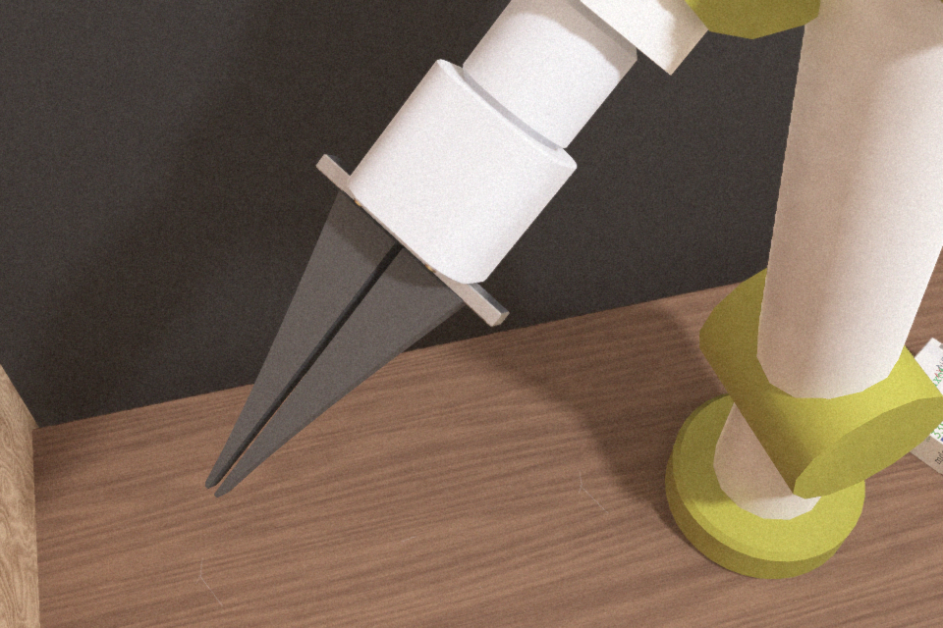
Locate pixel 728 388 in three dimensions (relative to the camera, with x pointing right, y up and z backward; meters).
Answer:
(0.138, -0.040, -0.594)

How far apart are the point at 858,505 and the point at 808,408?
0.154 metres

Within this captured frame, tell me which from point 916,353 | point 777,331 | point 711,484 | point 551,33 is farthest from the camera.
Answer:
point 916,353

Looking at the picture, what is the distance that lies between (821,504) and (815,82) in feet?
1.155

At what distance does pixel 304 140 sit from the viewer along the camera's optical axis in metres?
0.653

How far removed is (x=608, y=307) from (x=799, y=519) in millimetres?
282

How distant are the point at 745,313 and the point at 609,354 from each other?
196 mm

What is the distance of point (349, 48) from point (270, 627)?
13.19 inches

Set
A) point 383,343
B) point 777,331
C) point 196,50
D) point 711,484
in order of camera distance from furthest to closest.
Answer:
point 711,484
point 196,50
point 777,331
point 383,343

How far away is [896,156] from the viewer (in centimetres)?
37.8

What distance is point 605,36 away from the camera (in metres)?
0.348

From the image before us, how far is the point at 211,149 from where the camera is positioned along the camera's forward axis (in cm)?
64.0

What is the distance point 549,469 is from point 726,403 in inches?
4.70

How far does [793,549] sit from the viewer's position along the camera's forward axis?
64.2cm

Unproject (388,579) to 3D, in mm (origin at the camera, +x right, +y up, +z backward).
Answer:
(-50, -160, -663)

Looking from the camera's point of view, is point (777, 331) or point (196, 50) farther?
point (196, 50)

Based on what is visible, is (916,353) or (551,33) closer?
(551,33)

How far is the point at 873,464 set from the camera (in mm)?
582

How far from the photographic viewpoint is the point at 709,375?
0.751 m

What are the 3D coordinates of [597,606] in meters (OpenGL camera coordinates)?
(0.075, -0.174, -0.656)

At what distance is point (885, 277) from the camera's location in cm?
44.2

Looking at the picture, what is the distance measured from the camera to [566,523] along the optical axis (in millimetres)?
686

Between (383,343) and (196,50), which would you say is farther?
(196,50)
